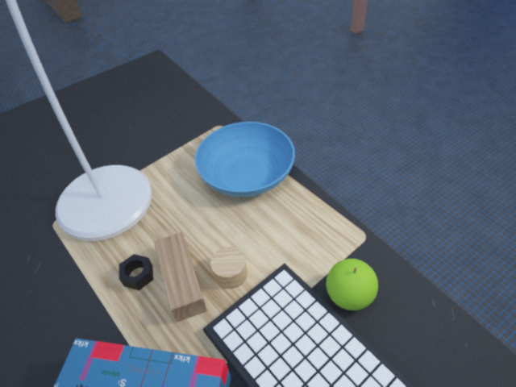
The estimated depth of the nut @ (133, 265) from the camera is 0.53 m.
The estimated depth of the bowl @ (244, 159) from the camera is 0.65 m.
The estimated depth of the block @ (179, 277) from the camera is 0.48 m.
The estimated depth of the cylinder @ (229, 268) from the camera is 0.49 m.
